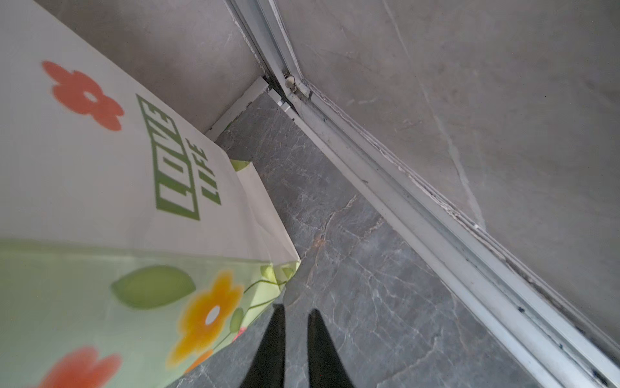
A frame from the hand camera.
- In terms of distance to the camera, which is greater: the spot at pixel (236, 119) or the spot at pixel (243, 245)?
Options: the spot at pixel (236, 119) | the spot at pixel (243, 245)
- the spot at pixel (236, 119)
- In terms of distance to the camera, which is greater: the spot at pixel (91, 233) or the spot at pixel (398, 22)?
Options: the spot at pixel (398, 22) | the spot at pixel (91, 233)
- the spot at pixel (398, 22)
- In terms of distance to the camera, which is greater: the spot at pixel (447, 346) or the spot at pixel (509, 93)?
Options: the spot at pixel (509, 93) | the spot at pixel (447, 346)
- the spot at pixel (447, 346)
